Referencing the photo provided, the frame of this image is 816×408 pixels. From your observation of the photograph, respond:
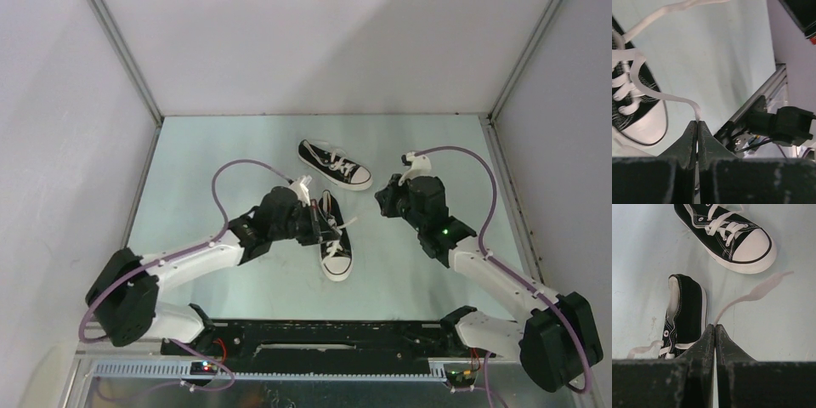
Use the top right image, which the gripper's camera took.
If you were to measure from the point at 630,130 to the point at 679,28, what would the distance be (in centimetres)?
18.9

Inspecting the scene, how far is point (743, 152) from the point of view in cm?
50.3

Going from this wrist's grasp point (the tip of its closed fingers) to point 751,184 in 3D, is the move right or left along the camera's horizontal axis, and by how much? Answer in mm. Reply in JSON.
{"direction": "right", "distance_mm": 20}

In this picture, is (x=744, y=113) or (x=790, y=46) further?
(x=790, y=46)

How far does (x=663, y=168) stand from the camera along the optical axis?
0.033 m

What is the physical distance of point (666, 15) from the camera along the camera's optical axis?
11.15 inches

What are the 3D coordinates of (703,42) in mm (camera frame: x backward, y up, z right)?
(-355, 114, -22)

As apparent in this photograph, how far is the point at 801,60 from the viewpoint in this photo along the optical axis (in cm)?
65.9

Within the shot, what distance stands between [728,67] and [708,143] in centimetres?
35.0

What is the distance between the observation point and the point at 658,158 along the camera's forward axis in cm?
3.4

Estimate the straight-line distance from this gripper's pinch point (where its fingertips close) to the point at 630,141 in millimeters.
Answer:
117

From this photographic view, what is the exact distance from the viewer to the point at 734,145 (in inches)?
17.71

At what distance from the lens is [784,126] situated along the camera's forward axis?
41.3cm

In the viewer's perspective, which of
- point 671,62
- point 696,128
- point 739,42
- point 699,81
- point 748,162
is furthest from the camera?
point 739,42

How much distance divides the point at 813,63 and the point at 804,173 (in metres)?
0.701

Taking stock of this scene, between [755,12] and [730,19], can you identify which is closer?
[730,19]

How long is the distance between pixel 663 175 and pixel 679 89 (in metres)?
0.291

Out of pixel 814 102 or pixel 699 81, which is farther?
pixel 814 102

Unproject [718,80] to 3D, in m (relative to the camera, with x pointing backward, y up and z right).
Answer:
(-0.401, 0.048, 0.009)

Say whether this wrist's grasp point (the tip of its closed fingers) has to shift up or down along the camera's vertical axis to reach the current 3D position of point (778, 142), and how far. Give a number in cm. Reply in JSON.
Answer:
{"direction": "down", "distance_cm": 7.3}

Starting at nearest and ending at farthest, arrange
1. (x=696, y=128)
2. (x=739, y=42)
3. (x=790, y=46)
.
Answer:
(x=696, y=128), (x=739, y=42), (x=790, y=46)

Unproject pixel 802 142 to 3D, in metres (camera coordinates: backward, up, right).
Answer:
(-0.397, -0.084, 0.185)

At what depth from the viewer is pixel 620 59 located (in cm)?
17.1

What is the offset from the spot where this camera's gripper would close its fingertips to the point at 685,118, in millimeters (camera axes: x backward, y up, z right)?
(-184, -13, -39)

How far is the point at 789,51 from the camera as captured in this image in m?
0.664

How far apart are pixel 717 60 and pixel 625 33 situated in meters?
0.226

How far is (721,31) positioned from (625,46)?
0.252 metres
